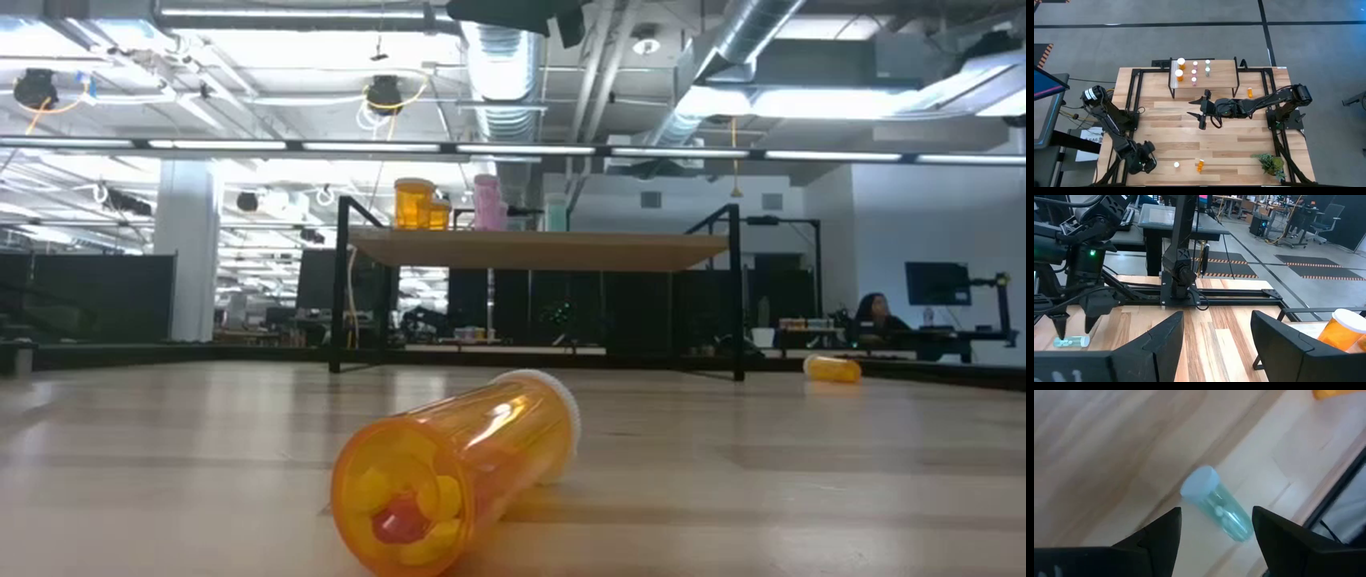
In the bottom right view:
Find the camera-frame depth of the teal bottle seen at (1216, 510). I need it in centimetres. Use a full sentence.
From the viewpoint of this photo, the teal bottle seen at (1216, 510) is 12.5 cm away.
